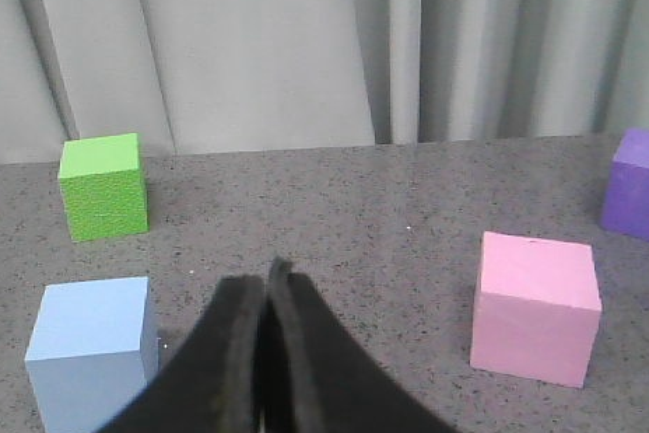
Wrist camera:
To get the medium blue block at [91, 356] more centred, should the arm rotate the camera a bit left?
yes

For a loop over y counting down from height-1 in top-left-origin pixel coordinates, which is reached first, the green foam cube at [101, 174] or the medium blue block at [91, 356]?
the medium blue block

